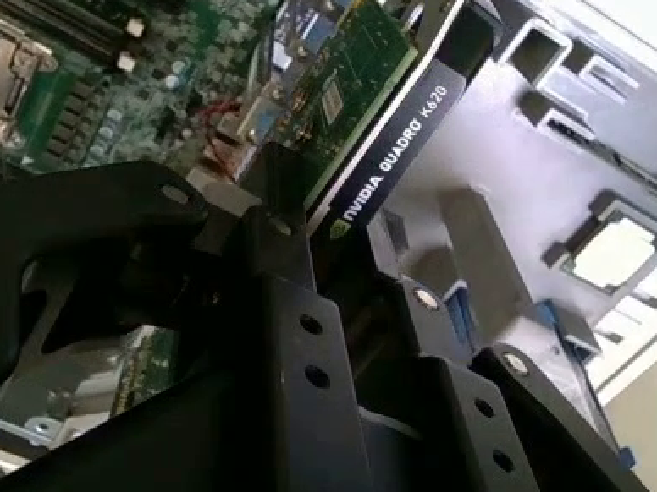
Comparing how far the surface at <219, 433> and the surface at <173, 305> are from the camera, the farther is the surface at <173, 305>.
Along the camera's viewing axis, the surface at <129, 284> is 10.2 centimetres out.
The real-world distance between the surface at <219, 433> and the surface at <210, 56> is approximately 32.0 centimetres.
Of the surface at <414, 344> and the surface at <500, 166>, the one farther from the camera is the surface at <500, 166>.
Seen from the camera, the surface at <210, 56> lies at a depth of 36.6 centimetres.
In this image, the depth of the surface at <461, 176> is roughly 43.5 centimetres.
